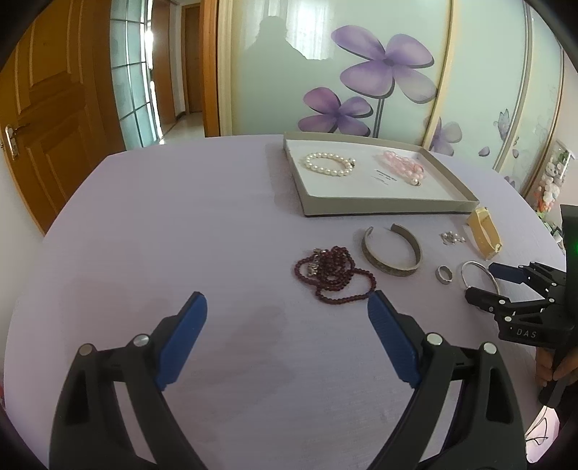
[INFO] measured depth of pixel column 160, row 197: 0.25 meters
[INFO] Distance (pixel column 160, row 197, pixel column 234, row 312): 0.19 meters
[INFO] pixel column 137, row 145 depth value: 1.69 meters
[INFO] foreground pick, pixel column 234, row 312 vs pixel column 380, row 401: pixel column 380, row 401
